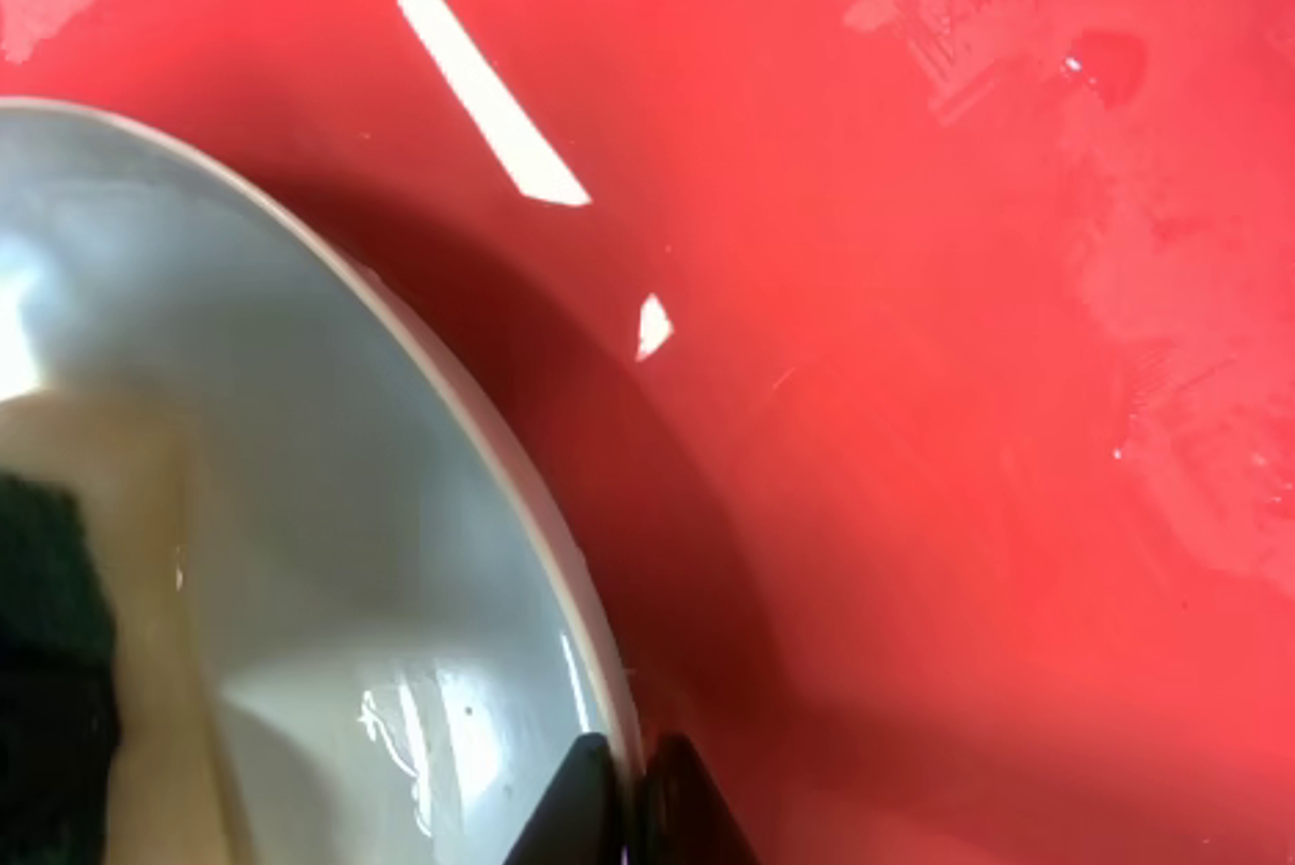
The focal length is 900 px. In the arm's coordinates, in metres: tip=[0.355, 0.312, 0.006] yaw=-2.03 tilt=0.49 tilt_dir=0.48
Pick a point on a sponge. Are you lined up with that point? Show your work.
Sponge: pixel (37, 493)
Spot straight below the gripper: (670, 728)
Offset right in the picture ≈ -0.085 m
Offset up in the picture ≈ 0.024 m
Picture right, in the arm's axes = (cos(yaw), sin(yaw)) = (cos(-2.03), sin(-2.03)) = (-0.443, -0.896)
Picture up, in the arm's axes = (-sin(yaw), cos(yaw)) = (0.896, -0.443)
Move = offset right * picture right + offset up * picture up = -0.085 * (-0.443, -0.896) + 0.024 * (0.896, -0.443) = (0.059, 0.066) m
Target = tip + move = (0.355, 0.312) + (0.059, 0.066) = (0.414, 0.378) m
Distance to move = sqrt(0.059^2 + 0.066^2) = 0.089 m
Lined up (within 0.02 m)? 0.089 >= 0.02, so no
